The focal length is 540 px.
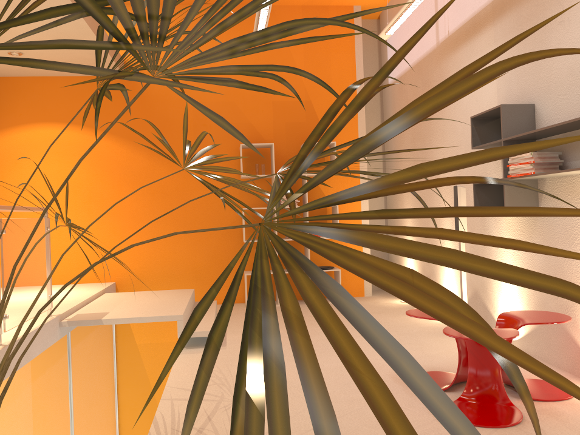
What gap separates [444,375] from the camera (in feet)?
11.8

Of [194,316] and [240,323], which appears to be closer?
[194,316]

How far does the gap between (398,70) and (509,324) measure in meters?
4.31

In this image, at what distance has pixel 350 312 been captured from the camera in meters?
0.74

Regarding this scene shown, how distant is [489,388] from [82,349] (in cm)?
389

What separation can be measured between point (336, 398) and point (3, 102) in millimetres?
5651

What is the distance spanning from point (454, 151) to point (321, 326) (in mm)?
4842

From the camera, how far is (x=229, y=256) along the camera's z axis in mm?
6915

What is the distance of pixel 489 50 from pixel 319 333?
9.45 feet

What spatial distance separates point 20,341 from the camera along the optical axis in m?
1.34

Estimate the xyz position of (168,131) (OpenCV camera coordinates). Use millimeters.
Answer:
(-1545, -1089, 6821)

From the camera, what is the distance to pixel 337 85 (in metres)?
7.08

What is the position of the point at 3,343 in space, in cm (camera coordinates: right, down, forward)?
(-186, 82, 348)

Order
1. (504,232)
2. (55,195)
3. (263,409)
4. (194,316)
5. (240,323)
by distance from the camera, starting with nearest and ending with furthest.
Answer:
(263,409), (194,316), (55,195), (504,232), (240,323)

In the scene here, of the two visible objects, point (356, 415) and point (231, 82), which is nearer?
point (231, 82)

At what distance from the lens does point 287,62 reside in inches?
275

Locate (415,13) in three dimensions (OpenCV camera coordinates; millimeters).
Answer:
(1425, -2321, 6100)

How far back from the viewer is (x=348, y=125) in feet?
23.3

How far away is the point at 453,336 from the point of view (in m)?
2.84

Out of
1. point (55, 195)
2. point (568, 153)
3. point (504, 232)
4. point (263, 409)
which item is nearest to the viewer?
point (263, 409)

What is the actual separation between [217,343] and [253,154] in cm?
625

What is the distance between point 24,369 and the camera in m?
3.80

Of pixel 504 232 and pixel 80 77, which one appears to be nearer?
pixel 504 232
